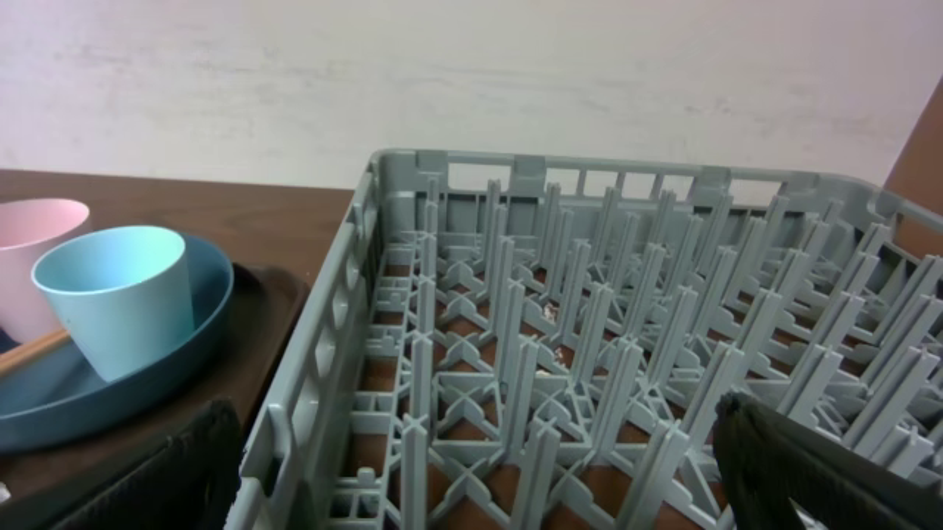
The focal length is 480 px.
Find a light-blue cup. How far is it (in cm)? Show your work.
Location: (106, 270)
Endpoints: (91, 234), (169, 352)
Span in pixels = √((169 - 91)² + (352 - 234)²) = 141 px
Actual span ≈ 9.1 cm
Depth = focal length · actual span / span in pixels = 480 · 9.1 / 141 = 31.0 cm
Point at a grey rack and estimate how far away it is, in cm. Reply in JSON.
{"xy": [771, 314], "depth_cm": 25.0}
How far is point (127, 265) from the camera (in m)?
0.31
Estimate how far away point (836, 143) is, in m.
0.57
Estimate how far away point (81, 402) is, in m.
0.25
